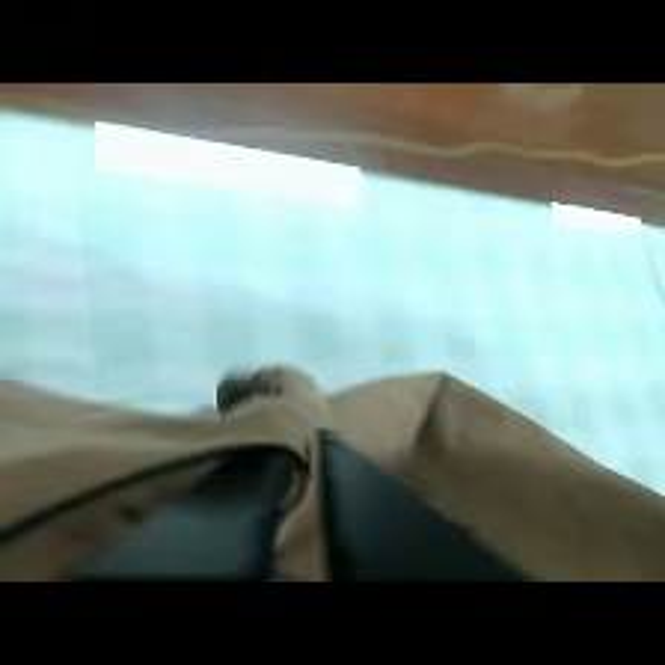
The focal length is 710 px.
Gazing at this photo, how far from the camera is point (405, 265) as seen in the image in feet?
2.06

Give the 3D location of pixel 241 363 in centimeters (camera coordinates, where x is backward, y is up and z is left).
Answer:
(-49.3, -1.4, 4.7)

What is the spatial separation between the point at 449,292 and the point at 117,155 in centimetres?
31.3

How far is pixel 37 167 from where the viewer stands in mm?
459

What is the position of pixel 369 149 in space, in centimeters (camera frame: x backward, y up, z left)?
(-65.3, 17.8, -5.5)

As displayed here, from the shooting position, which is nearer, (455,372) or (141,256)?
(141,256)

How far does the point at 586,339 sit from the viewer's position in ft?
2.46

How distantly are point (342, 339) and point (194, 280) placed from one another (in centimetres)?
12.8

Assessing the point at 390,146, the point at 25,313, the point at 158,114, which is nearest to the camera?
the point at 25,313

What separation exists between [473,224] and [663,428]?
316mm

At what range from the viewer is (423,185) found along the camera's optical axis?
0.68m

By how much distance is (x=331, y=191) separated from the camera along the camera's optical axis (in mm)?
607

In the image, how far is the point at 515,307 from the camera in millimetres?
698

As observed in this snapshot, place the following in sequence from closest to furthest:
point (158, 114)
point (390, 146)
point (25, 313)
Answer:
point (25, 313) < point (158, 114) < point (390, 146)

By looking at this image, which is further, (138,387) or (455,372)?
(455,372)

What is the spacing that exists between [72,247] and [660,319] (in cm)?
69.8

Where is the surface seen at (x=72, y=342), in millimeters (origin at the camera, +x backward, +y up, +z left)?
(-429, 1, 143)

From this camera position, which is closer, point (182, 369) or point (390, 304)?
point (182, 369)

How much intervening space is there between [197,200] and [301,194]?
10.0 centimetres

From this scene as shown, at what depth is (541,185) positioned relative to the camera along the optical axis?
0.80 m

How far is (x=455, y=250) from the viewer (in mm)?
675

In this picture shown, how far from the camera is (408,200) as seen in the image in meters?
0.66

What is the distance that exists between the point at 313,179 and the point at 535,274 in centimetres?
27.7
